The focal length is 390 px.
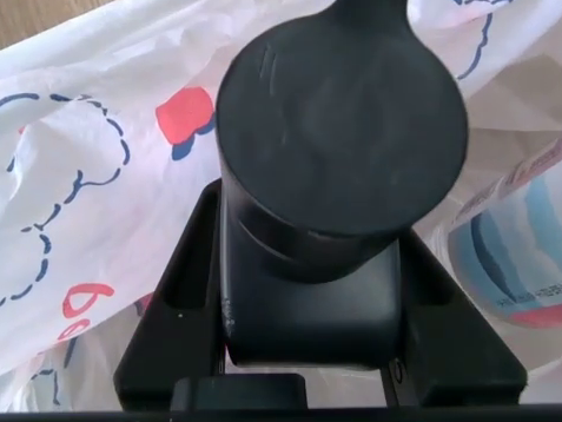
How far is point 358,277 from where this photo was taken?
0.079 meters

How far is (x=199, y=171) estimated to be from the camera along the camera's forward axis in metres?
0.133

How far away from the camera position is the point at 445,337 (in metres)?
0.078

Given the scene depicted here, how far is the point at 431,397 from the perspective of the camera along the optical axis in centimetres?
7.1

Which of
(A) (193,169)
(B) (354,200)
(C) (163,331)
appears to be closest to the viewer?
(B) (354,200)

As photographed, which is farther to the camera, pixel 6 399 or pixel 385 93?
pixel 6 399

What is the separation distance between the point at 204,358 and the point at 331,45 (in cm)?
5.9

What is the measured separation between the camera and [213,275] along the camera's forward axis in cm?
8.7

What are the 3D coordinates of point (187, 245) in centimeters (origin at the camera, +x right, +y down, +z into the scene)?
(-2.3, 0.9, 9.4)

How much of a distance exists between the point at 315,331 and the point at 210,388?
0.085 ft

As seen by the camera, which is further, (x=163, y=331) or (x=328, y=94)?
(x=163, y=331)

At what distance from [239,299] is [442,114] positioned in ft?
0.163

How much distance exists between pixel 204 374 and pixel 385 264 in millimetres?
42

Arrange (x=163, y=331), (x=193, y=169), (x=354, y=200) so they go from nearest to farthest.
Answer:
(x=354, y=200) → (x=163, y=331) → (x=193, y=169)

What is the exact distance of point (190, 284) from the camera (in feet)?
0.286

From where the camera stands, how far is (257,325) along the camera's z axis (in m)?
0.078

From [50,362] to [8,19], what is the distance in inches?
9.31

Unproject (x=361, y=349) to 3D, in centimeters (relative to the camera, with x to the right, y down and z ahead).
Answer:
(1.7, 2.9, 8.0)

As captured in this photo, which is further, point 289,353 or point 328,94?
point 289,353

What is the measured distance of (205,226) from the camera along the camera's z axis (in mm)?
99

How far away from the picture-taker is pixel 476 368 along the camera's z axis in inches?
2.87

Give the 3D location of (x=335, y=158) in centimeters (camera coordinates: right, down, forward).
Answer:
(0.7, -0.7, 5.2)
